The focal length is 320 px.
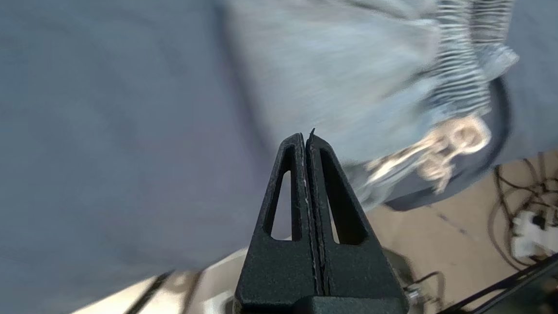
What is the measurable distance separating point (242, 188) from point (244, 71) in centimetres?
11.9

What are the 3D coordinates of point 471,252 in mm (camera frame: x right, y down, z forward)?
(628, 314, 1029)

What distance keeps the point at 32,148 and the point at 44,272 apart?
11.2 cm

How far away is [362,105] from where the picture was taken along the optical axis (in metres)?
0.313

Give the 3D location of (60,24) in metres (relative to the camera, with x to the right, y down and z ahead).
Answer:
(-0.207, -0.125, 0.292)

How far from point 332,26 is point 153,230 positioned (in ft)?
0.875

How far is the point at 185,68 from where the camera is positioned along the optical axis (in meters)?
0.317

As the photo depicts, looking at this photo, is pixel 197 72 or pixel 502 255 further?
pixel 502 255

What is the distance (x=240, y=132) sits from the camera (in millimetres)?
323

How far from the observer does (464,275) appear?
40.30 inches

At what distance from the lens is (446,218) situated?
1013 mm

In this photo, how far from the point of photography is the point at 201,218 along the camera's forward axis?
320 millimetres

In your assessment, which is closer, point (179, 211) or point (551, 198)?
point (179, 211)

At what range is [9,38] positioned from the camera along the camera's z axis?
0.918ft

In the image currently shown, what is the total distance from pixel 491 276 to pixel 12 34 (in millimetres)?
1325

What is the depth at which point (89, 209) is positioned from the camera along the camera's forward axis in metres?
0.288

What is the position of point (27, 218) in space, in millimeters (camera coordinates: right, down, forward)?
(-223, 55, 275)

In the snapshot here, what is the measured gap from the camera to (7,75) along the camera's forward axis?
277 millimetres

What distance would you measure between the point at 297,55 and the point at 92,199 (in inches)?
9.28

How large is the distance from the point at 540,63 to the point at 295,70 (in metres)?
0.418
